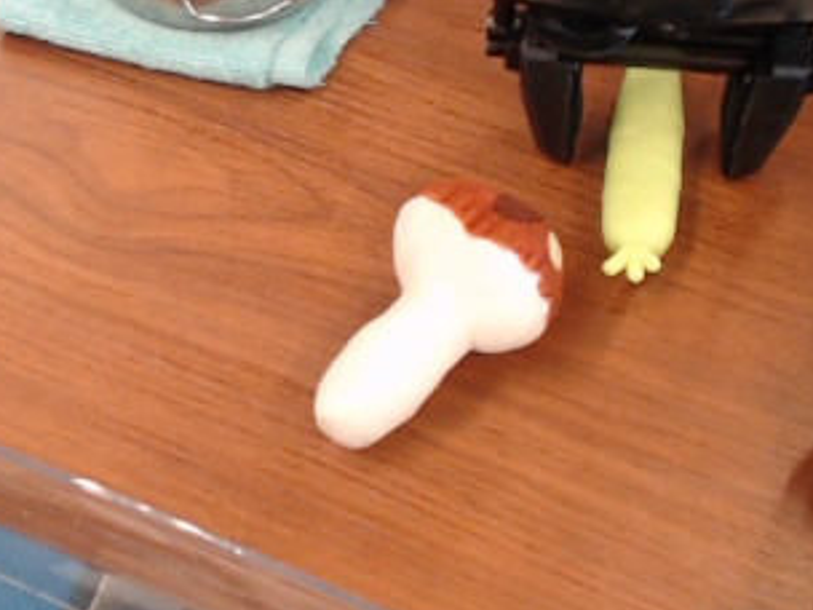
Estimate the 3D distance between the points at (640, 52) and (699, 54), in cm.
1.6
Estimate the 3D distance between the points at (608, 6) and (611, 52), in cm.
2.3
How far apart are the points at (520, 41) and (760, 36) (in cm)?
6.7
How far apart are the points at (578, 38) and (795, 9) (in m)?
0.060
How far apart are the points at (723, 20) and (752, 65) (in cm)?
2.7
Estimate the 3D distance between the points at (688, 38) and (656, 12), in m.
0.025
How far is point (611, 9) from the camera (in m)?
0.442
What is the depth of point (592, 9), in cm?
44.3
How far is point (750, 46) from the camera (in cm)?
45.6
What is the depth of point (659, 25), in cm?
43.9
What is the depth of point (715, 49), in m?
0.456
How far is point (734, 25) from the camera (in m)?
0.439
